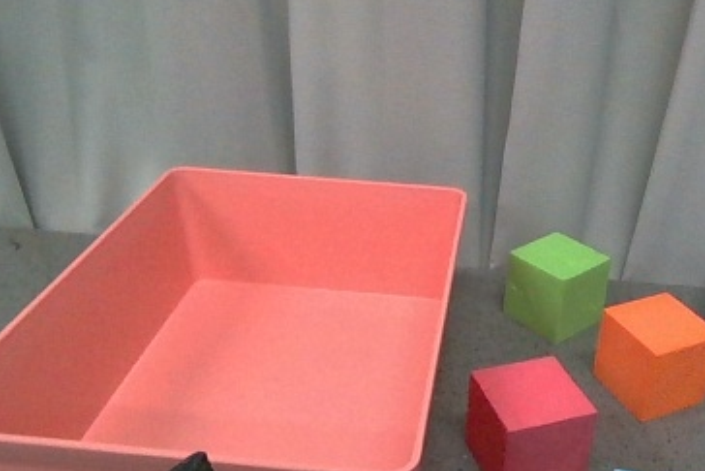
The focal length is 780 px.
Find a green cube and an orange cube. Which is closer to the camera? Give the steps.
Green cube: at (556, 274), depth ≈ 61.8 cm
Orange cube: at (655, 355), depth ≈ 52.7 cm
Compare the depths: 52.7 < 61.8
Closer: orange cube
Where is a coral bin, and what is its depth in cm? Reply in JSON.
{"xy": [252, 320], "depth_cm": 63.8}
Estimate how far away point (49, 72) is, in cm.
70.2
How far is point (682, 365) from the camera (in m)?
0.546
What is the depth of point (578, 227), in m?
0.723
